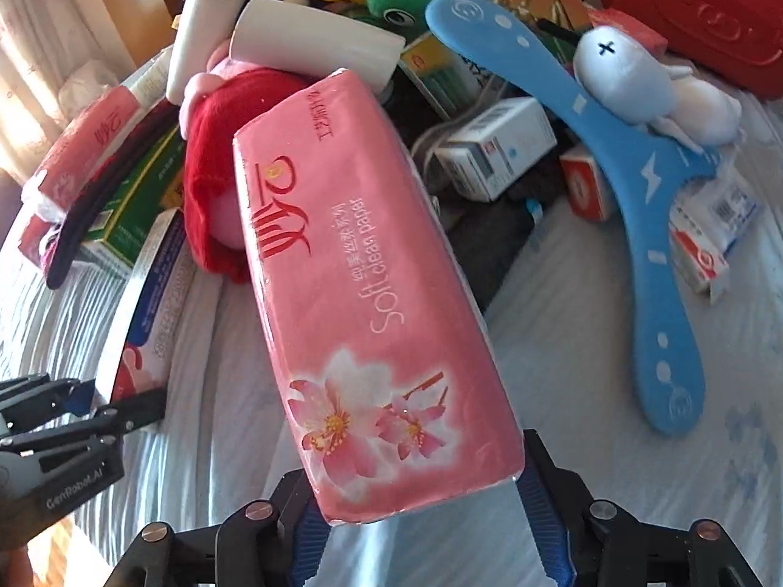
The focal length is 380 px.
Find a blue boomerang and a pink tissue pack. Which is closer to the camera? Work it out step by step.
Blue boomerang: pixel (621, 168), depth ~ 17.0 cm
Pink tissue pack: pixel (366, 300), depth ~ 7.9 cm
Compare the depths: 7.9 < 17.0
Closer: pink tissue pack
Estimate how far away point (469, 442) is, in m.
0.074
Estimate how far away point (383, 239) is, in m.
0.080
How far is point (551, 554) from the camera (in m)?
0.072
